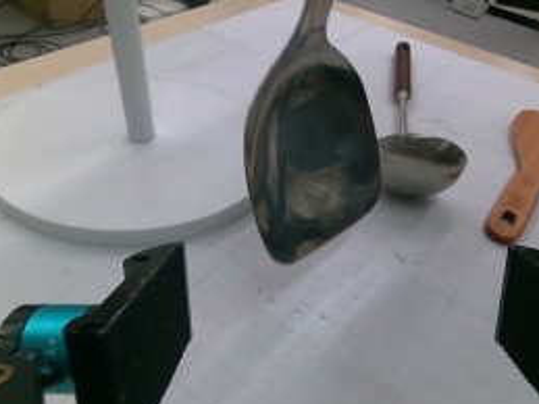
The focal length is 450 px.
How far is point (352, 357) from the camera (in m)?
0.237
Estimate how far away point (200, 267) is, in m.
0.267
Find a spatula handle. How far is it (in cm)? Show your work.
Location: (515, 203)
Edges: (499, 200), (530, 216)
Span in the image = sqrt((530 - 499)**2 + (216 - 200)**2) = 35 px
Physical span ~ 2.5 cm
Depth = focal length * physical span / span in the image = 450 * 2.5 / 35 = 32.1 cm
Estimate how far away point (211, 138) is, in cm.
34.5
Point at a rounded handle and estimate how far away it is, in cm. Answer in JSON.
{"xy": [402, 48], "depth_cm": 51.6}
